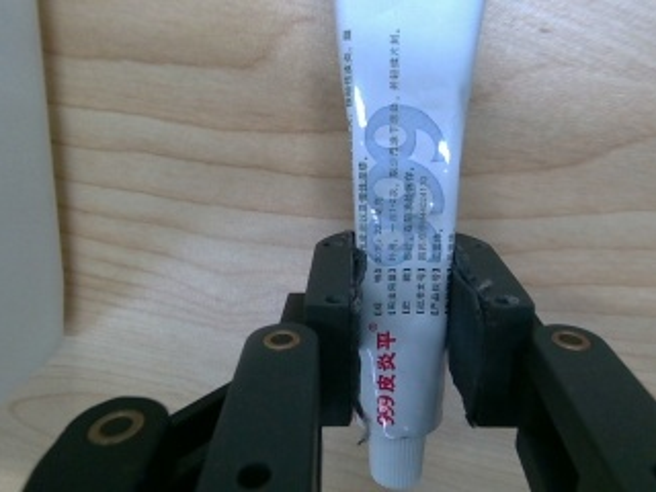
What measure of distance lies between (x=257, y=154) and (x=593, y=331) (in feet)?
0.33

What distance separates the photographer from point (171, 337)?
0.436ft

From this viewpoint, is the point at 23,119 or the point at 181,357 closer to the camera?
the point at 23,119

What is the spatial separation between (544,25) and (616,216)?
1.91 inches

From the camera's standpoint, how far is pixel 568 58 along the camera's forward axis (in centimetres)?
9.4

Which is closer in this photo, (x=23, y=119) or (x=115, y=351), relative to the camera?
(x=23, y=119)

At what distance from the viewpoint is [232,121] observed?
0.11 m

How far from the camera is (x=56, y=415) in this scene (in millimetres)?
150

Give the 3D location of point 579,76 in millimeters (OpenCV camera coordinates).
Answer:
(56, -38, 95)

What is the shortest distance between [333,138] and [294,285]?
0.04 m

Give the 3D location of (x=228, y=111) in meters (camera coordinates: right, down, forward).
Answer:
(-0.023, -0.032, 0.108)

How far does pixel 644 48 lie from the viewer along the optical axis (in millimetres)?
91

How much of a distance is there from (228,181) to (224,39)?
1.28 inches

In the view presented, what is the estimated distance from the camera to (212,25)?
3.99 inches

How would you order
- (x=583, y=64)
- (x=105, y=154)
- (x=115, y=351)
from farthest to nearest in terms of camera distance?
(x=115, y=351), (x=105, y=154), (x=583, y=64)

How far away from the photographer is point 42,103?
10.9cm

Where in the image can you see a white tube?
[408, 216]

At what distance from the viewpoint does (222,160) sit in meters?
0.11
